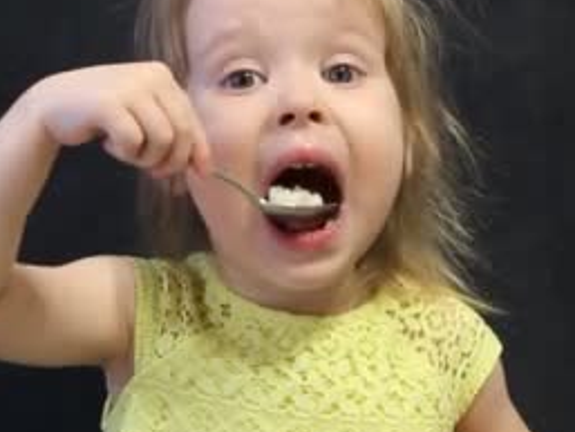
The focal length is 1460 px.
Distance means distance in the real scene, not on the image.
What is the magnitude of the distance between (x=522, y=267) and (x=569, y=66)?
6.7 inches

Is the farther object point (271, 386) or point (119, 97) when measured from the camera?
point (271, 386)

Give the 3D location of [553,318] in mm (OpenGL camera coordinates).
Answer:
(217, -85, -1223)

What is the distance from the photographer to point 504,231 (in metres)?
1.22

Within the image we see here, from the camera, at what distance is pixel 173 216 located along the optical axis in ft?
3.59

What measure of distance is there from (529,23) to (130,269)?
0.44 metres

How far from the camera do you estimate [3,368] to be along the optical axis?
45.3 inches

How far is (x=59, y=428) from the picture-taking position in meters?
1.16

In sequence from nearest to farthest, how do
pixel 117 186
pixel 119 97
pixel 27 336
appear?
pixel 119 97 < pixel 27 336 < pixel 117 186

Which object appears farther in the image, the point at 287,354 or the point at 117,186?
the point at 117,186

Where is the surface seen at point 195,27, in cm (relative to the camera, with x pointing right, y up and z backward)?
(-6, 13, -97)

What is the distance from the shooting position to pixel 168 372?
3.10 ft

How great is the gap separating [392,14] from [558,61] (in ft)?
0.80

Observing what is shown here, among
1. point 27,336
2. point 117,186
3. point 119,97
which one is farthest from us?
point 117,186

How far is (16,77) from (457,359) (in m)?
0.41

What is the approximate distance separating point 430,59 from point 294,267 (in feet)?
1.06

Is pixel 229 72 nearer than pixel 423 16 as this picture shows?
Yes

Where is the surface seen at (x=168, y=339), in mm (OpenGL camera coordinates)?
(-78, -81, -956)

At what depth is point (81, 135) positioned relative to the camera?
756mm

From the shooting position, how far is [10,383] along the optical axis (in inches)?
45.4

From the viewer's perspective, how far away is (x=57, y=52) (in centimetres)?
116

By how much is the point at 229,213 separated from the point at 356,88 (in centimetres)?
12

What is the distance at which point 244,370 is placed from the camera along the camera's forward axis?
95 cm
